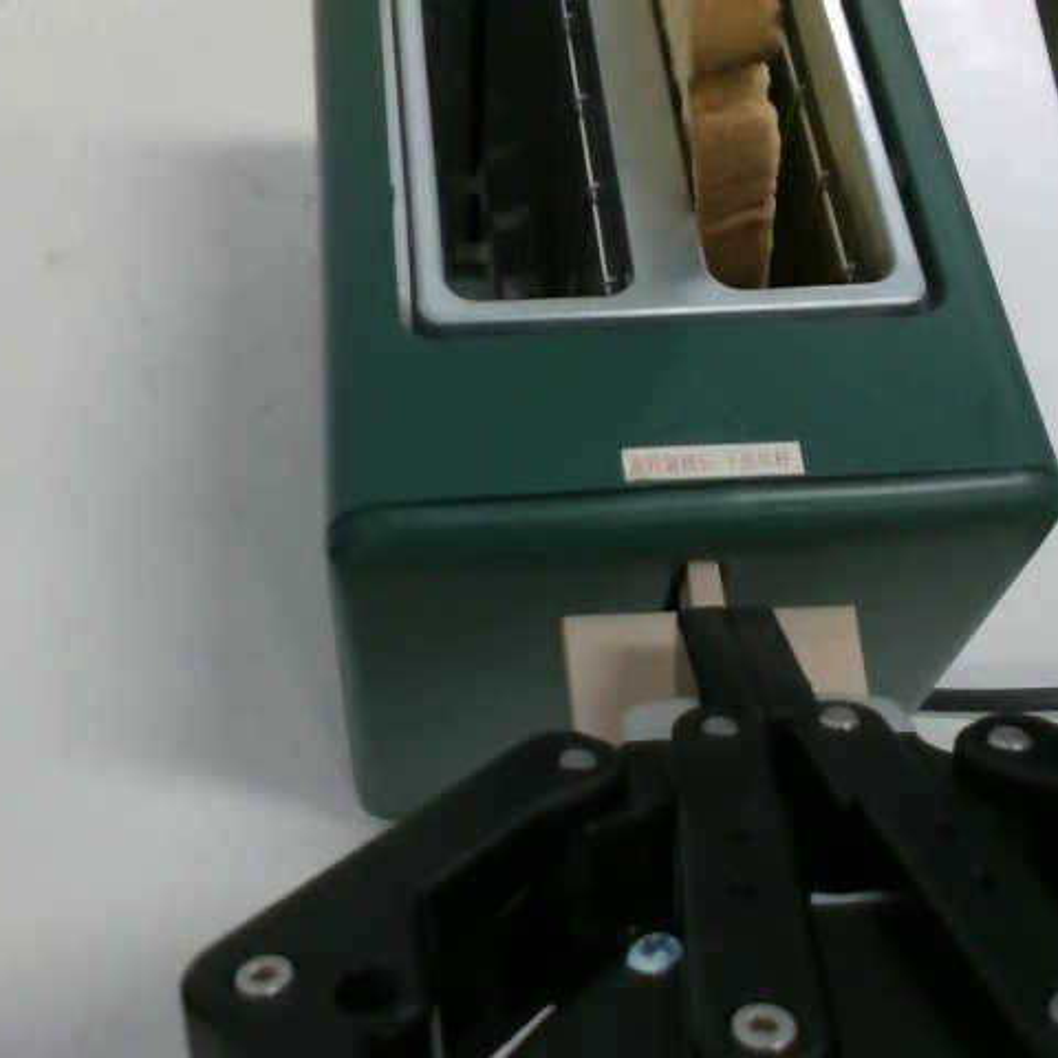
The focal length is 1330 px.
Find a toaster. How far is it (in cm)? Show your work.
Location: (567, 417)
Edge pixels: (328, 408), (1029, 393)
Size in the image = sqrt((1029 - 328)^2 + (408 - 393)^2) = 701 px
Real size ≈ 12.1 cm
Distance from the camera = focal length * real size / size in the image = 1330 * 12.1 / 701 = 23.0 cm
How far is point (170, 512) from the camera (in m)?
0.39
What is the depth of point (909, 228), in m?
0.25
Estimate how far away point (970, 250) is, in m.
0.25
